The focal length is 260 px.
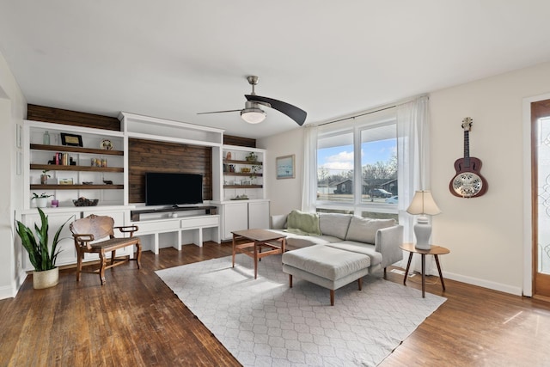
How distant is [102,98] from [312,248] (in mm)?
3777

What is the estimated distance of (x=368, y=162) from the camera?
461 cm

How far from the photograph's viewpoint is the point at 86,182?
14.8 feet

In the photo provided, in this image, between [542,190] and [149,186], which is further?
[149,186]

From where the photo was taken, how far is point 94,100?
392 cm

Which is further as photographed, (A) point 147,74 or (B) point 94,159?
(B) point 94,159

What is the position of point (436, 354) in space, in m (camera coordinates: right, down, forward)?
(1.23, 1.31, 1.97)

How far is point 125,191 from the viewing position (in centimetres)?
458

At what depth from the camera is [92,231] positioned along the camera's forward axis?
397 cm

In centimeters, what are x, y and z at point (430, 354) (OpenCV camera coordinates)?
(120, 131, 197)

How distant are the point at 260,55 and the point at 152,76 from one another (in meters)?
1.43

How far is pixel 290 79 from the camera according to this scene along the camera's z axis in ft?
10.5

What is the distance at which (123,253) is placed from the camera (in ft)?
14.9

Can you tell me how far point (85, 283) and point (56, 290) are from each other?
306 millimetres

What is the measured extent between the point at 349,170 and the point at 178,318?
3.71 m

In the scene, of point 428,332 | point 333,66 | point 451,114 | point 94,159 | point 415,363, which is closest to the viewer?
point 415,363

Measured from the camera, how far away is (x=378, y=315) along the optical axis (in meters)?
2.57

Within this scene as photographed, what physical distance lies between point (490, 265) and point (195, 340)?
11.5 ft

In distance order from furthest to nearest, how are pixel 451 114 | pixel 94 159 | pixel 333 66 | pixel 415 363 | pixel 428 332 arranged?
pixel 94 159, pixel 451 114, pixel 333 66, pixel 428 332, pixel 415 363

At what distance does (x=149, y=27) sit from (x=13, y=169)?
2585 millimetres

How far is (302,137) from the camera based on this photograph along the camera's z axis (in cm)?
572

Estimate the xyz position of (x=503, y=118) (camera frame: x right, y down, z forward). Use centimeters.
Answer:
(275, -79, 310)

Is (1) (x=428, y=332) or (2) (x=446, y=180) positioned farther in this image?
(2) (x=446, y=180)
